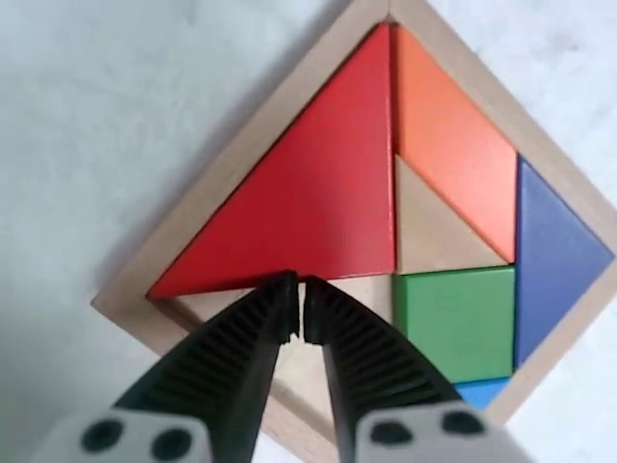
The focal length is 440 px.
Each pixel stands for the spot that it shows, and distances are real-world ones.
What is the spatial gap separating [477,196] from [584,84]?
2.07 inches

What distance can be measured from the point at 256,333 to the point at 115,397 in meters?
0.058

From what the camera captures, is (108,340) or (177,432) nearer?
(177,432)

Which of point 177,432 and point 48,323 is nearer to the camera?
point 177,432

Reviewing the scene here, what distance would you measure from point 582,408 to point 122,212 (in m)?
0.162

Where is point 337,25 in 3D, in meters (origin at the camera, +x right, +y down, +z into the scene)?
(0.009, -0.053, 0.117)

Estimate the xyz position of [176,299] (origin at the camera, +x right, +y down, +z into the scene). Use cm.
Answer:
(-3.6, 2.1, 12.4)

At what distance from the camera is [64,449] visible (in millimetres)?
69

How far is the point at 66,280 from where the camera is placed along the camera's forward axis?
0.121 m

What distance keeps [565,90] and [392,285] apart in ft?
0.264

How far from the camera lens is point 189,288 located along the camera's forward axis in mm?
119

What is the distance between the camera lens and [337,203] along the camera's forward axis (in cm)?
12.1

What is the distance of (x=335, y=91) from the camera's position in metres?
0.117

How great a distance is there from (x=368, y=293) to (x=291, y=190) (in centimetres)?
4.0

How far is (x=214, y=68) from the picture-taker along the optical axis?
4.72 inches

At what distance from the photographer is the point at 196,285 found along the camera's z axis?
119mm

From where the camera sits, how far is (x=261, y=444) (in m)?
0.136

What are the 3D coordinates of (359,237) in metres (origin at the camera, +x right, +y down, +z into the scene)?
(0.016, 0.004, 0.123)

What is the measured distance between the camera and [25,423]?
0.407ft

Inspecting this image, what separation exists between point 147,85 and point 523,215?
0.112 m
